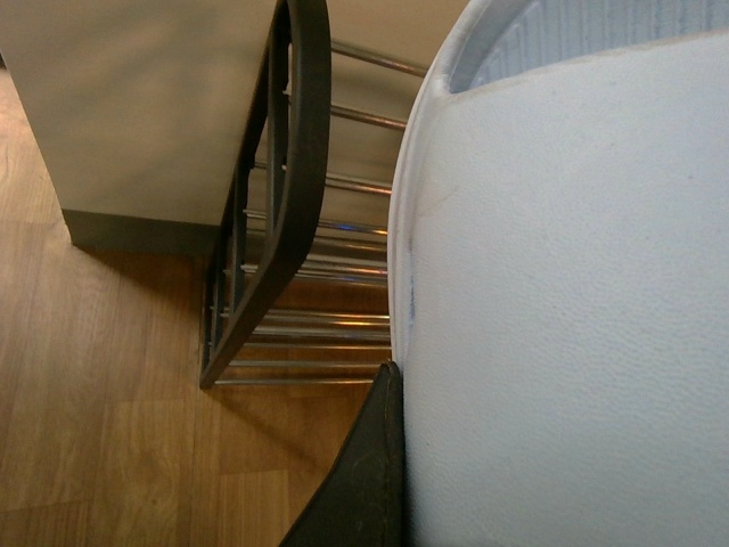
Determine whether pixel x=122, y=79 or pixel x=32, y=513 is closer to the camera.
pixel x=122, y=79
Next, the distance between pixel x=484, y=422 and pixel x=460, y=32. Measure in mm. Digits only.
72
Estimate the camera's range to pixel x=478, y=506. Measure in mm. Digits only.
65
Distance of pixel x=534, y=476 from the lens in mm? Digits only.
62
